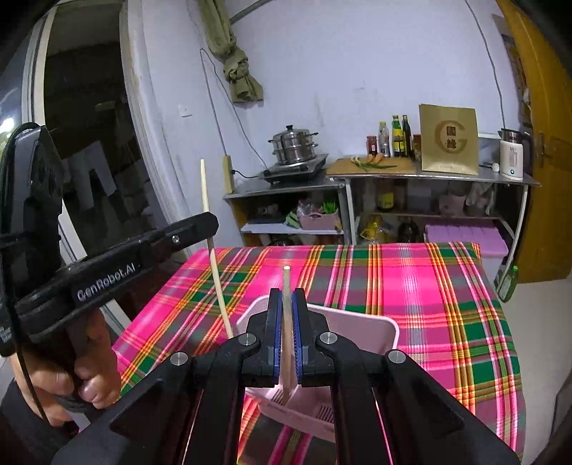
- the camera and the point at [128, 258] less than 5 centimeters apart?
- No.
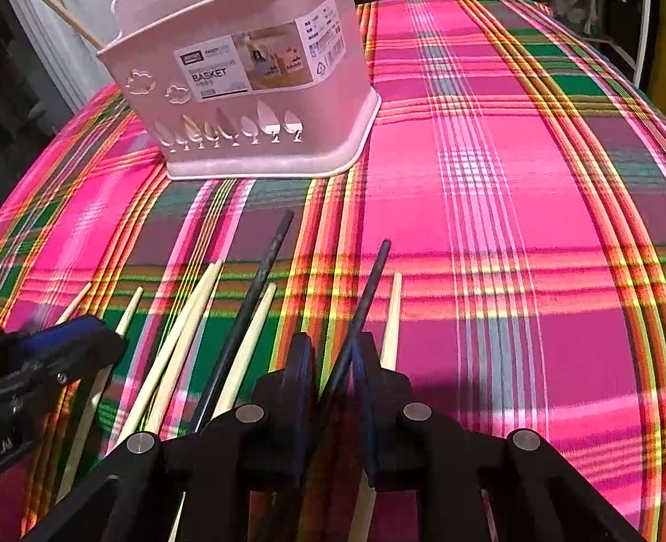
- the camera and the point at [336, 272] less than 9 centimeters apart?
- No.
